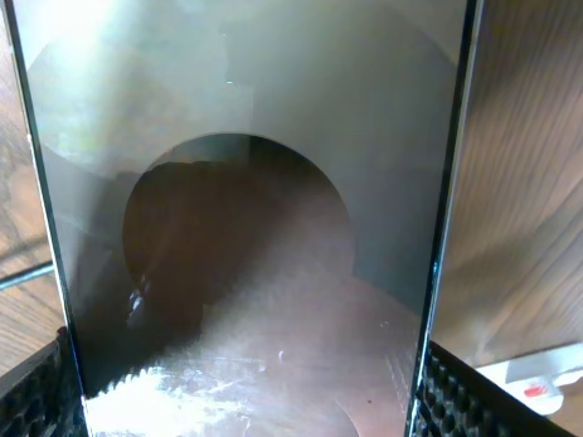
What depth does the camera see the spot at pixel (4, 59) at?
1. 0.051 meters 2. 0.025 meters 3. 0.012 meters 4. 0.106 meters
4
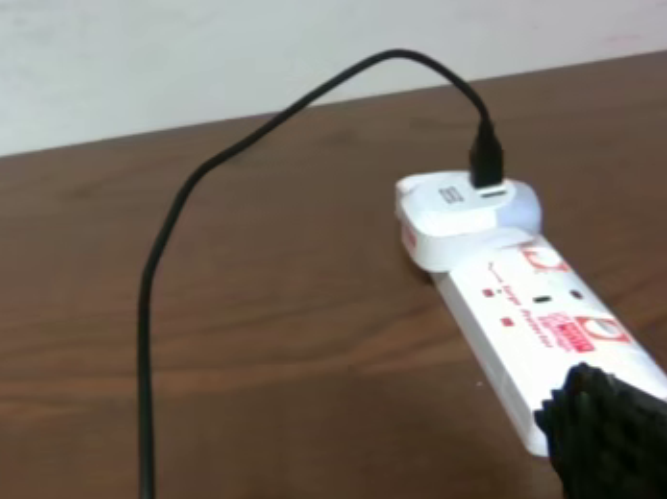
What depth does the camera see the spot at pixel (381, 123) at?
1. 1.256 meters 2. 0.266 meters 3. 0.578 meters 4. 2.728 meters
3
